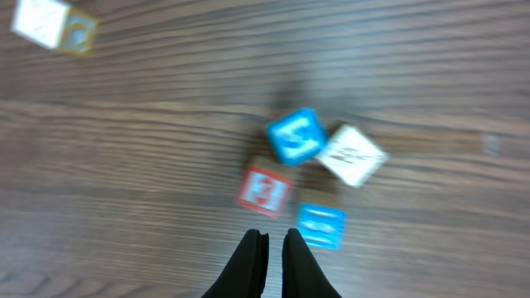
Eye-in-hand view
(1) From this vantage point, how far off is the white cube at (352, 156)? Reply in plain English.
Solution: It's 0.171 metres away.
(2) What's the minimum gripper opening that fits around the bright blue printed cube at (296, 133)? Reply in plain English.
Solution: Maybe 0.034 metres.
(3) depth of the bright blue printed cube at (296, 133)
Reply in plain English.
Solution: Looks like 0.172 metres.
